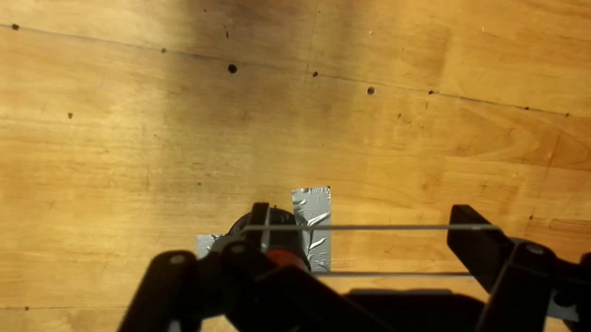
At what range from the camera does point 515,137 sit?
458 mm

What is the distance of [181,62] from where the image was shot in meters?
0.346

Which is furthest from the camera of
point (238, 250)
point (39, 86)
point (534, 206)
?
point (534, 206)

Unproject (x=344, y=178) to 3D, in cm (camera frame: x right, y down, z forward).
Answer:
(5.9, 1.3, 42.2)

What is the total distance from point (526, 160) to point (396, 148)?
0.655 feet

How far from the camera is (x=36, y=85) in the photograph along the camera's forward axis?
0.326 metres

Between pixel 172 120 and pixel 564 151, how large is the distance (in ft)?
1.726

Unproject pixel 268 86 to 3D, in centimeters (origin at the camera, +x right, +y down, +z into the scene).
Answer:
(-3.2, -8.9, 37.1)

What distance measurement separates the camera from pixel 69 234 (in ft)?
1.212

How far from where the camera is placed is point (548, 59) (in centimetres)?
43.3

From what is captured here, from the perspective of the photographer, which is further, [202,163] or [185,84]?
[202,163]

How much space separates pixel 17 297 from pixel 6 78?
239 millimetres

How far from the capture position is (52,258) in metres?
0.374

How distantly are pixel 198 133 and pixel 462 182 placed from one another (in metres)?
0.350

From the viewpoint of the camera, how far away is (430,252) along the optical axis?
1.588 feet

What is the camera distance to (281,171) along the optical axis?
40.2 cm

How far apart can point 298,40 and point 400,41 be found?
12.0 centimetres

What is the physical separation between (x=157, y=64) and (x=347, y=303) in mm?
333

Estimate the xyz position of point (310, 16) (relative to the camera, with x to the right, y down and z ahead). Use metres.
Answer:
(0.015, -0.161, 0.359)

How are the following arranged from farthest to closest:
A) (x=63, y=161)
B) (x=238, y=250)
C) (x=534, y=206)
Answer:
(x=534, y=206) → (x=63, y=161) → (x=238, y=250)

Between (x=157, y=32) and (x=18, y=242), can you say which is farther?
(x=18, y=242)

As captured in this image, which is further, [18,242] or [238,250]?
[18,242]

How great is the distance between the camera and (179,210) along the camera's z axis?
38.8 centimetres
